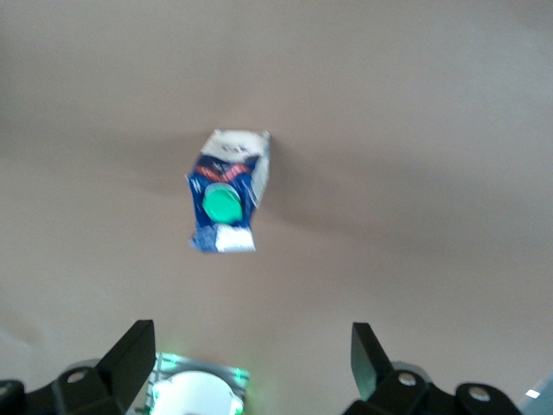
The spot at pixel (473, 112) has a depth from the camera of 450 mm.
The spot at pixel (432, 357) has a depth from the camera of 645 mm.
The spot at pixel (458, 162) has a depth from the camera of 479 mm.
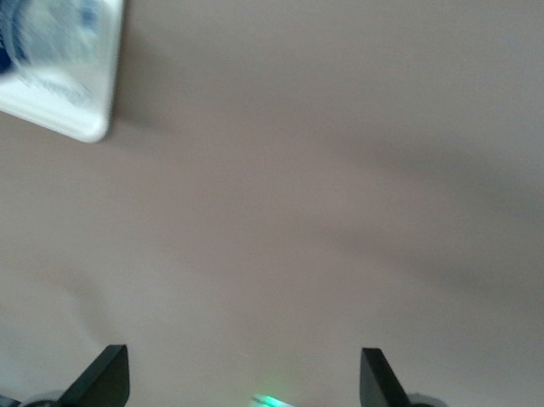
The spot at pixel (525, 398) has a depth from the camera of 526 mm.
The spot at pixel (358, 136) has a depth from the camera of 428 mm.
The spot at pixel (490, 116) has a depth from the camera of 394 mm.
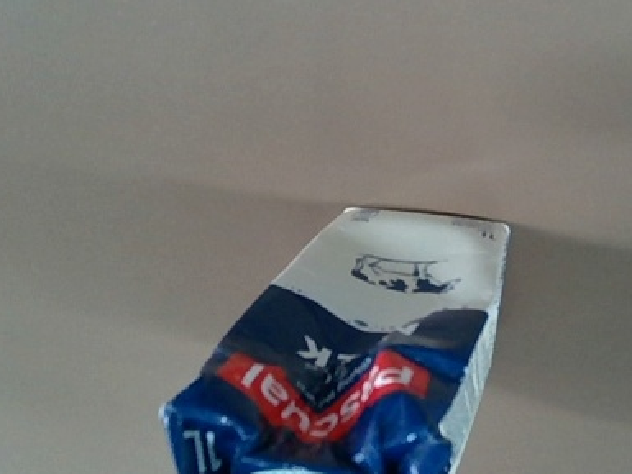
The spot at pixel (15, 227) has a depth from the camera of 351 mm.
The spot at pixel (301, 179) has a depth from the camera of 289 mm.
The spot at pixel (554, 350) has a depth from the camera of 287 mm.
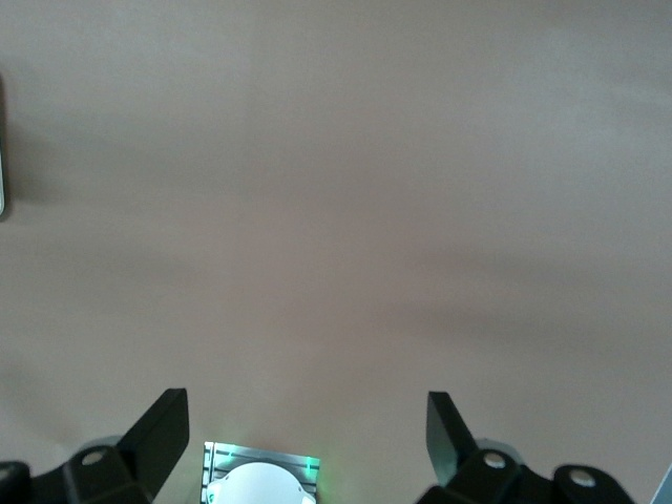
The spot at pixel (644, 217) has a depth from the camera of 547 mm.
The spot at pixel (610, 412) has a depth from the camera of 637 mm.
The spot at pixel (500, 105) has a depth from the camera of 509 mm.
